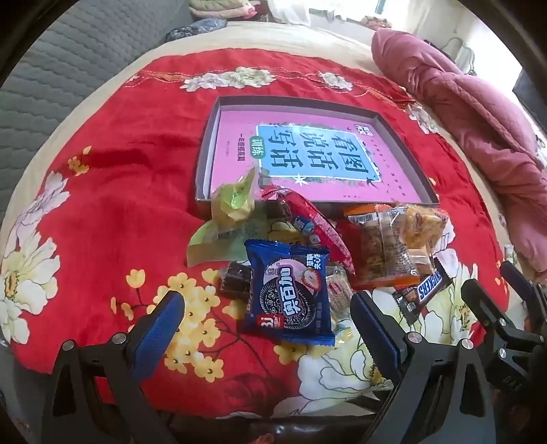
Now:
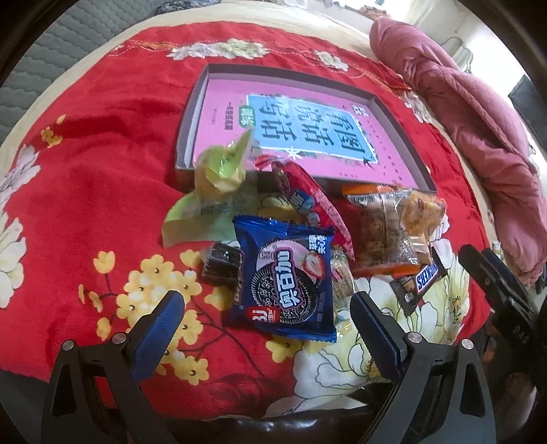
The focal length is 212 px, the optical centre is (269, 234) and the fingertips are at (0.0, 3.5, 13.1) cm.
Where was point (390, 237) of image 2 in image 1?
[387, 252]
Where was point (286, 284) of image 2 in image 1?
[288, 295]
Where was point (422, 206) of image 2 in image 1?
[421, 220]
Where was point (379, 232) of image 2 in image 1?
[376, 247]
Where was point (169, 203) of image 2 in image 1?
[191, 230]
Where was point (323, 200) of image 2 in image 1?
[322, 223]
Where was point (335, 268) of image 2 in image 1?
[335, 282]
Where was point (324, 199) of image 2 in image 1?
[323, 222]
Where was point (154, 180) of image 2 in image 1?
[177, 210]
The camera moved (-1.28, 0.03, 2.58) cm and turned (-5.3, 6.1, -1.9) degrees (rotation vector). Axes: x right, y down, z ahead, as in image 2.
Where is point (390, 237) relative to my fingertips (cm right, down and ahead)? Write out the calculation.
In image 1: (387, 252)
Lens distortion: noticeable, but triangulation still works here
Corrected for the turn = (387, 252) rotated by (5.3, -6.1, 1.9) degrees = (358, 235)
Shift in x = 358 - 390 = -32 px
Pixels from centre = 358 - 269 = 89 px
Depth = (focal length × move right - pixels from centre × move ahead) / shift = (212 × (-1.28) - 89 × 2.58) / (-32) = (-271.36 - 229.62) / (-32) = -500.98 / (-32) = 15.7 cm
Right of the camera ≈ 10.2 cm
Down from the camera ≈ 0.3 cm
From the fingertips = (right, down, depth) - fingertips = (10.2, 0.3, 15.7) - (0.0, 3.5, 13.1) = (10.2, -3.2, 2.6) cm
Between the fingers? no
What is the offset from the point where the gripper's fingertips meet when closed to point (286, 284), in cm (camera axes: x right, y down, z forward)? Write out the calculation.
In image 1: (288, 295)
Lens distortion: small
Corrected for the turn = (288, 295) rotated by (5.3, -6.1, 1.9) degrees = (264, 274)
Shift in x = 264 - 286 = -22 px
Pixels from centre = 264 - 269 = -5 px
Depth = (focal length × move right - pixels from centre × move ahead) / shift = (212 × (-1.28) - (-5) × 2.58) / (-22) = (-271.36 - (-12.9)) / (-22) = -258.46 / (-22) = 11.7 cm
Right of the camera = (x - centre x) × depth / focal length = (286 - 269) × 11.7 / 212 = 0.9 cm
Down from the camera = (y - centre y) × depth / focal length = (284 - 234) × 11.7 / 212 = 2.8 cm
From the fingertips = (right, down, depth) - fingertips = (0.9, 2.8, 11.7) - (0.0, 3.5, 13.1) = (0.9, -0.7, -1.4) cm
Between the fingers? yes
